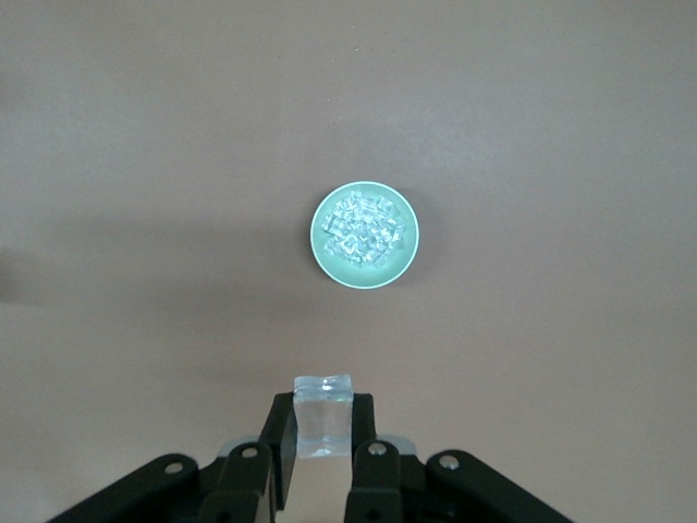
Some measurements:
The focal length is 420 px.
the bowl seen at <364, 234> distance from pixel <309, 114>:
17.0 centimetres
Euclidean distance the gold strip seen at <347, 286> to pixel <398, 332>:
not visible
pixel <463, 197> distance from lens:
56.2 centimetres
